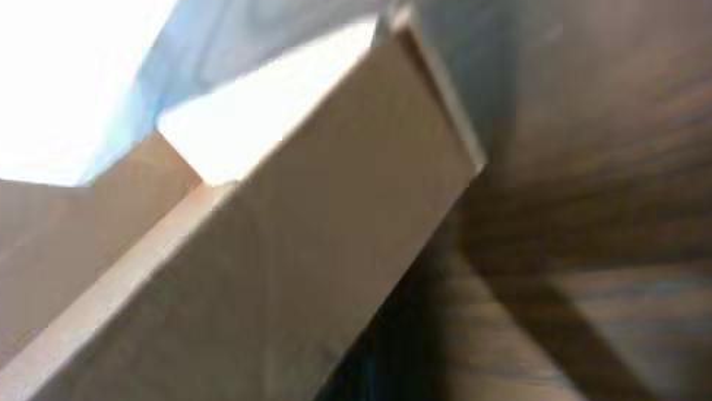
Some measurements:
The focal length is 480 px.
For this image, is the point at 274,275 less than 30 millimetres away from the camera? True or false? false
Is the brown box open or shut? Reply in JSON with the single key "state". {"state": "open"}
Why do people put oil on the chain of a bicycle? Oil cuts friction and helps prevent rust, so the chain runs smoothly and lasts longer.
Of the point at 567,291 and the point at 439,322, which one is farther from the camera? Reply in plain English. Of the point at 439,322 and the point at 567,291, the one with the larger depth is the point at 439,322.
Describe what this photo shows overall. A brown box, which looks like cardboard, fills much of the left and middle of a blurry close-up. It is over a dark brown, streaky surface that looks like wood. The upper left is very bright and washed out.
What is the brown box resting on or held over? A dark, wood-like surface
